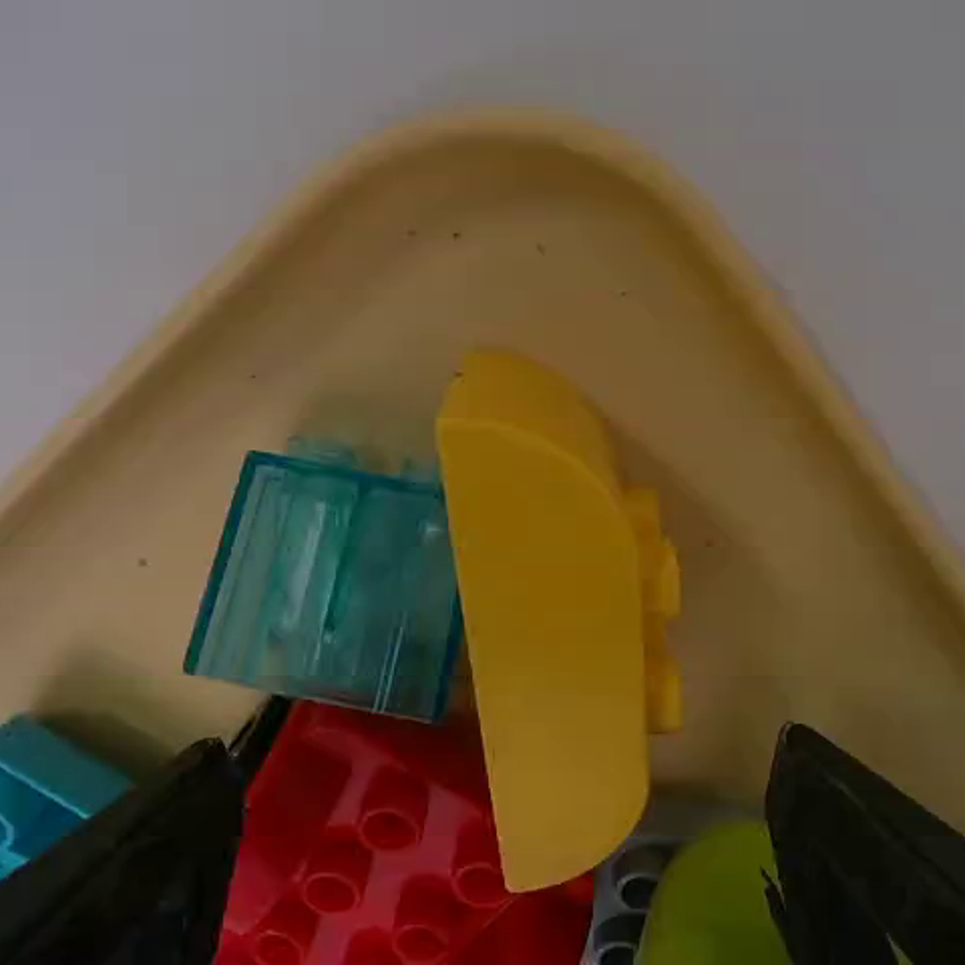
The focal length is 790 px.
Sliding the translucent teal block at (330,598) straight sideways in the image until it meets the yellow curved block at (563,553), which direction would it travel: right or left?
right
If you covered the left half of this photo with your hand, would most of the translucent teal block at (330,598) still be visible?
no
